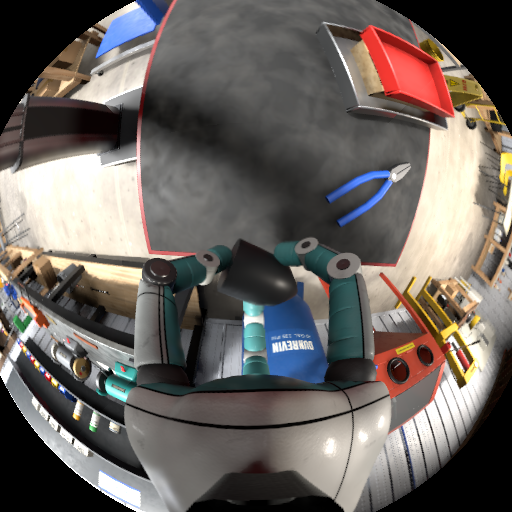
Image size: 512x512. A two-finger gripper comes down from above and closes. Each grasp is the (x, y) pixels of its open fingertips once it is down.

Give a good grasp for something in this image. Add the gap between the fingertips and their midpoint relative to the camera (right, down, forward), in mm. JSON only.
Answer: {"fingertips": [[363, 162], [376, 209]], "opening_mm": 80, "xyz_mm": [173, -103, 200]}

